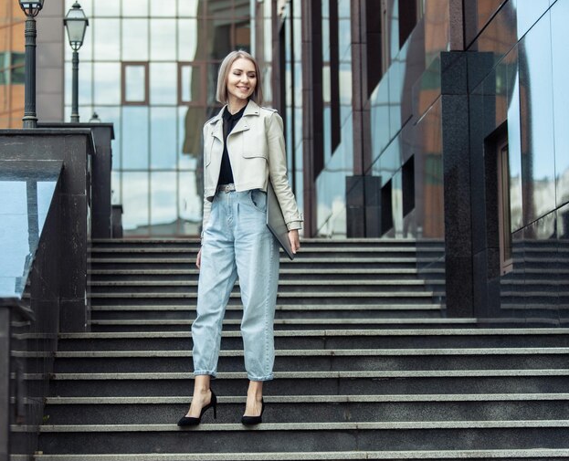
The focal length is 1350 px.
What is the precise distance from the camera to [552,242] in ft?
35.7

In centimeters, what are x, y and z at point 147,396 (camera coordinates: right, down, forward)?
(-88, 106, 861)

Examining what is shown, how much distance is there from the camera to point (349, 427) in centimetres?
795

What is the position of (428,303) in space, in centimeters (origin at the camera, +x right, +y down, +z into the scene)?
(141, 71, 1310)

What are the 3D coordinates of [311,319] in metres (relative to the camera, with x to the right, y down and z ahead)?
(0.23, 0.76, 11.52)

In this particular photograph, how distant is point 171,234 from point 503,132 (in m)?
32.4

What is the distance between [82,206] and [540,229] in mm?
3799

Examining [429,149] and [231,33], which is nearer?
[429,149]

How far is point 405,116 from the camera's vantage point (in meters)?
18.1

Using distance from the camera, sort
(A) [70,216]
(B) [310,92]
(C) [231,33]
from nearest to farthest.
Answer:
1. (A) [70,216]
2. (B) [310,92]
3. (C) [231,33]

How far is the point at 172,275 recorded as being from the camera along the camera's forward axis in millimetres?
13203

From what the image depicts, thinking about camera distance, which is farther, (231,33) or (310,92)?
(231,33)

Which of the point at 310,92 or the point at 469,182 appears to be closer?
the point at 469,182

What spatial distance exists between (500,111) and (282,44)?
26.4 metres

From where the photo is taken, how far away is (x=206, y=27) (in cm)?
4685

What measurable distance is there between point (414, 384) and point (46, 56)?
129ft

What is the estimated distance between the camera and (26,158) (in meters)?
9.99

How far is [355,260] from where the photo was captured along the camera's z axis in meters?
13.9

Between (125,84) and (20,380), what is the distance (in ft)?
132

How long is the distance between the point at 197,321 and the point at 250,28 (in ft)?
129

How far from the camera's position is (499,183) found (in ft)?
43.0

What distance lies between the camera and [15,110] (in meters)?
45.1

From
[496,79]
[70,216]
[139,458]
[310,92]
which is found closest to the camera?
[139,458]
